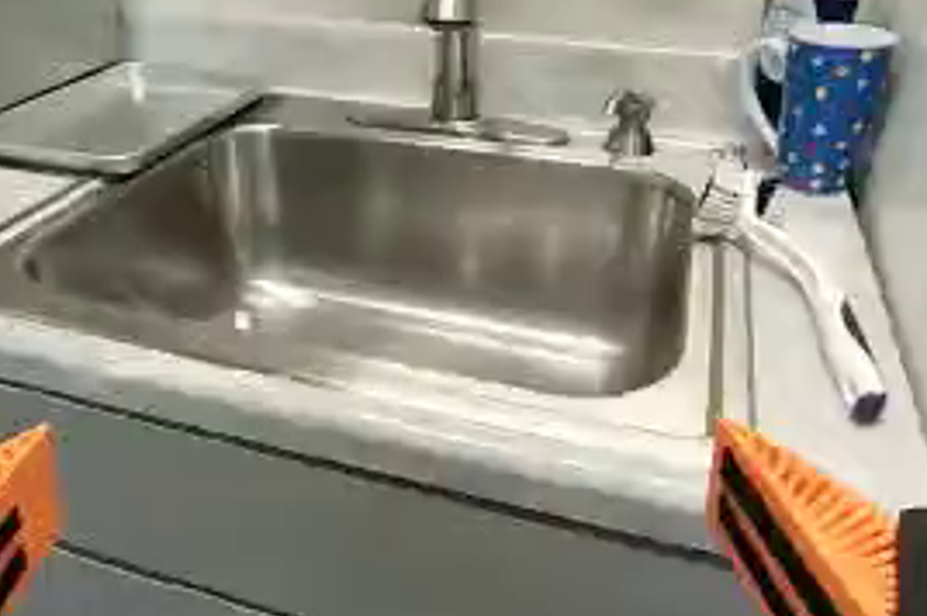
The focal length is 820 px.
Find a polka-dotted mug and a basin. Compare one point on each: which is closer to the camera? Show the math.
Polka-dotted mug: at (835, 67), depth ≈ 69.6 cm
Basin: at (295, 243), depth ≈ 97.9 cm
Compare the depths: 69.6 < 97.9
Answer: polka-dotted mug
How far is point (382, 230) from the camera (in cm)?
93.5
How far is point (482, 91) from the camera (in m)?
0.96
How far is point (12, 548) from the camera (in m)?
0.16
